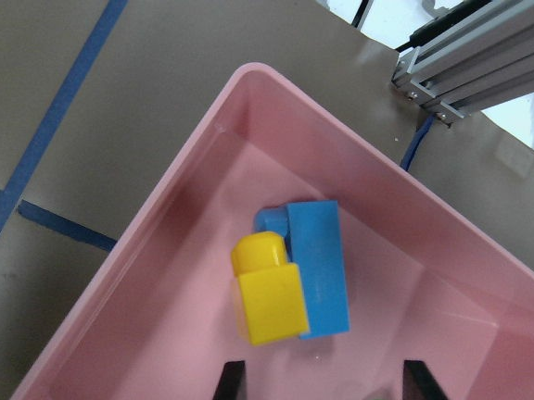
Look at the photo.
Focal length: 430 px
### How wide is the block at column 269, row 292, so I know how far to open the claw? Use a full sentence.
A grasp on the block at column 269, row 292 requires a jaw opening of about 4.2 cm.

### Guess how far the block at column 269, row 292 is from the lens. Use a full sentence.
Relative to the camera, the block at column 269, row 292 sits at a depth of 25.8 cm.

